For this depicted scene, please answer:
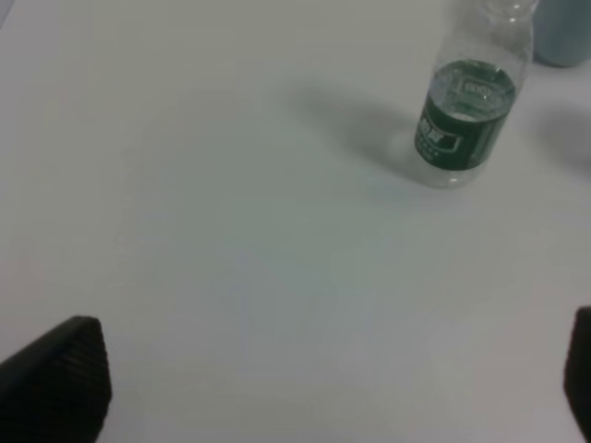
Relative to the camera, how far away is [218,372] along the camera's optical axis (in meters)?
0.328

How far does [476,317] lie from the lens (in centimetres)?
36.0

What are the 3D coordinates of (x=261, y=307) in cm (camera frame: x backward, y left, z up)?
(-35.7, 2.5, -5.3)

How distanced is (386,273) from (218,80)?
232mm

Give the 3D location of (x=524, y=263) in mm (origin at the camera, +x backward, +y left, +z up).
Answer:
(-386, -153, -26)

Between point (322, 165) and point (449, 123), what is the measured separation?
108mm

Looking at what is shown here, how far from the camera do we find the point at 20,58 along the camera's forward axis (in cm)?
49.6

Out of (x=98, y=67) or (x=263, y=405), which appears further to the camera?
(x=98, y=67)

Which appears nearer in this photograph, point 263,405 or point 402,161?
point 263,405

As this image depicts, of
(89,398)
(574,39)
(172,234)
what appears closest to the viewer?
(89,398)

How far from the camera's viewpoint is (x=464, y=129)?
360 mm

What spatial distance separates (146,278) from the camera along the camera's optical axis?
14.41 inches

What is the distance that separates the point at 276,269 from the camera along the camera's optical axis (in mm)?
375

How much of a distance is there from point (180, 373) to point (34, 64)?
0.324m

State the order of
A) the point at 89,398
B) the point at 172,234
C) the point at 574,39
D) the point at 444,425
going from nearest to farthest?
the point at 89,398 → the point at 444,425 → the point at 172,234 → the point at 574,39

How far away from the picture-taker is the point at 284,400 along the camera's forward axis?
1.051 ft

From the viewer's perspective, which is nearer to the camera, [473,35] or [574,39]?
[473,35]

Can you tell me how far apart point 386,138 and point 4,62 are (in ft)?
1.109

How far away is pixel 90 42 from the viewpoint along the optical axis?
0.513 metres

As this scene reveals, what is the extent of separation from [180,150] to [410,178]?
179 millimetres

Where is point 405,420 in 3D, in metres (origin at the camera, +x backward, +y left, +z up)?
(-0.317, -0.059, -0.110)

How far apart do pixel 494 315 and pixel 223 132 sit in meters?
0.245

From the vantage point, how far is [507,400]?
12.91 inches
